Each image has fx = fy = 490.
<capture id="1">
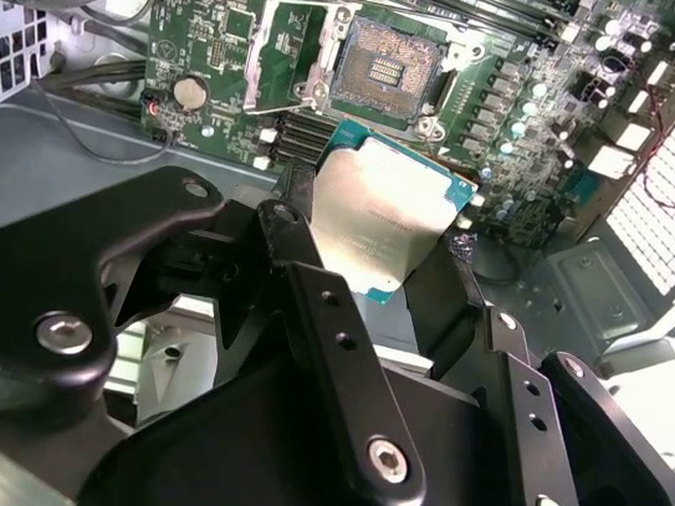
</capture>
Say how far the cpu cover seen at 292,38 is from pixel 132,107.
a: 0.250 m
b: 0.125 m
b
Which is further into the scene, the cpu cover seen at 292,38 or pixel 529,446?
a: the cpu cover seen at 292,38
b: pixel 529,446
a
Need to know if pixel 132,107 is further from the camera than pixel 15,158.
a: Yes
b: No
a
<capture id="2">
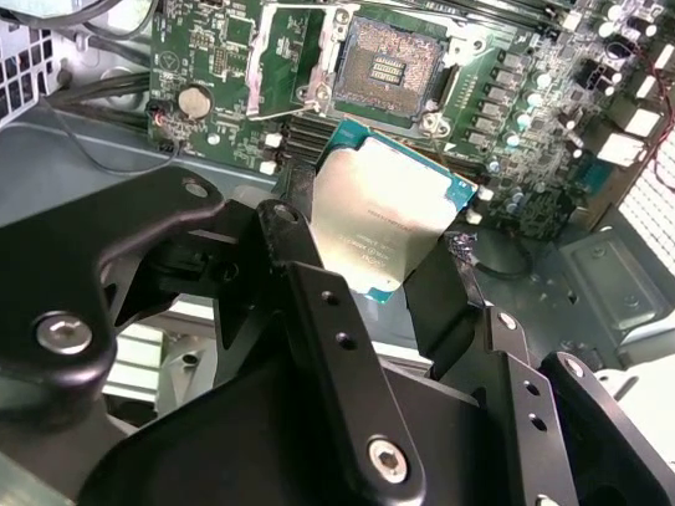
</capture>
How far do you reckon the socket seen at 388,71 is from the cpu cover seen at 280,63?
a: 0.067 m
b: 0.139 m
a
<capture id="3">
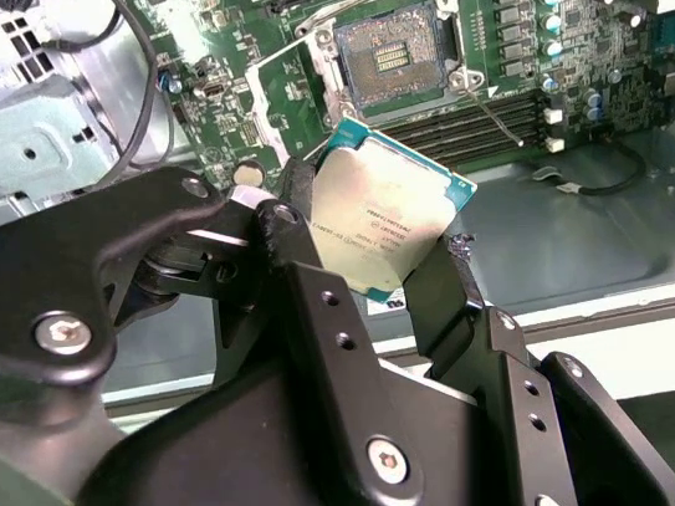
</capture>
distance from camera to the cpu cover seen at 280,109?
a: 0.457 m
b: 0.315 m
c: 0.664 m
b
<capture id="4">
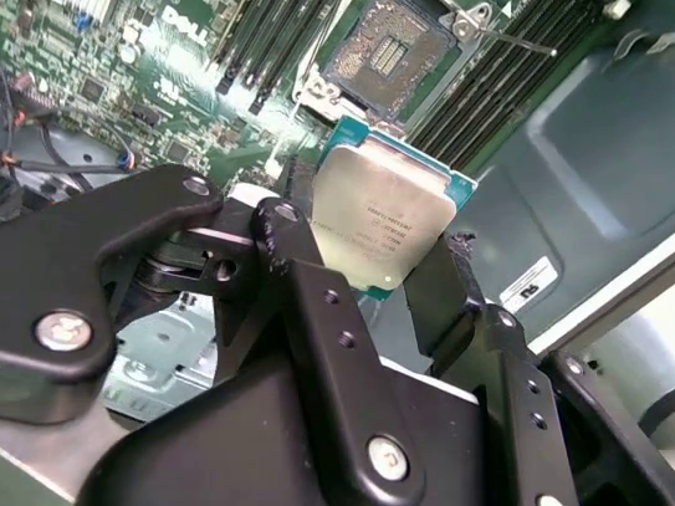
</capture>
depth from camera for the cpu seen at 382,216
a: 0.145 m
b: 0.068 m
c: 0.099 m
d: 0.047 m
a
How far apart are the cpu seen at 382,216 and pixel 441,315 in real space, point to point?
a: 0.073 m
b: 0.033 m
b
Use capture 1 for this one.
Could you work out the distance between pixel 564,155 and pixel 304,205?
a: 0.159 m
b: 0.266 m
b
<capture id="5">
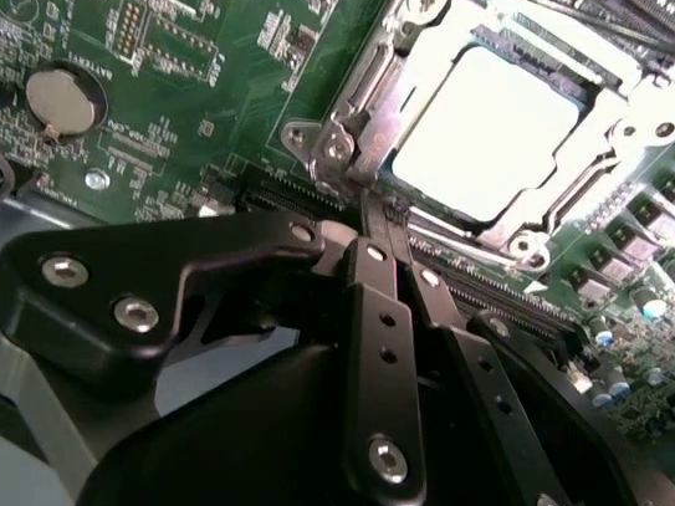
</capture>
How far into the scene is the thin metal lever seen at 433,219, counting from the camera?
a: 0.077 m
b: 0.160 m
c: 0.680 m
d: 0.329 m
b
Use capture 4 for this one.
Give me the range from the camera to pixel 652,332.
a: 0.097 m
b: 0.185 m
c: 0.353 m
c
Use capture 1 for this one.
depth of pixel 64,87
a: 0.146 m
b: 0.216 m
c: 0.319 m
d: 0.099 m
c
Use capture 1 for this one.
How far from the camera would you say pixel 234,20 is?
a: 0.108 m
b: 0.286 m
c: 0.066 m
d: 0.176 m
b
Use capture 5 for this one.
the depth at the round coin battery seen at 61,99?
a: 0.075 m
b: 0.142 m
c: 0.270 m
b
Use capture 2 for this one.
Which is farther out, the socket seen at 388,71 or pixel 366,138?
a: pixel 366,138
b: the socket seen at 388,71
b
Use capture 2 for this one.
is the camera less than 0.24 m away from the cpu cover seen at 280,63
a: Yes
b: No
b
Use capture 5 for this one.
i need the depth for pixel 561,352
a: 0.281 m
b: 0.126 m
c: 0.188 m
c
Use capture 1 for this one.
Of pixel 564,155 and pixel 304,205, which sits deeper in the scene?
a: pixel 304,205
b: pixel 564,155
b
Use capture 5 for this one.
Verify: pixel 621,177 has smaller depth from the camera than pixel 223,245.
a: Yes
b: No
b
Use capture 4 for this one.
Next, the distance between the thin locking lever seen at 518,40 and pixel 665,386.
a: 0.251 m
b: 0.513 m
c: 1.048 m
a
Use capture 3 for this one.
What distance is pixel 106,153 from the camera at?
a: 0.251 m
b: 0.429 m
a
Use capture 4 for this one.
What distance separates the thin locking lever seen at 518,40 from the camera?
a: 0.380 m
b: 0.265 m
b
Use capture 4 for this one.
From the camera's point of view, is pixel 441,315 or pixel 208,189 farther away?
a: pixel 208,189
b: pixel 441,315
b
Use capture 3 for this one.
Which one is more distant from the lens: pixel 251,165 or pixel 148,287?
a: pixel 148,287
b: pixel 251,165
b
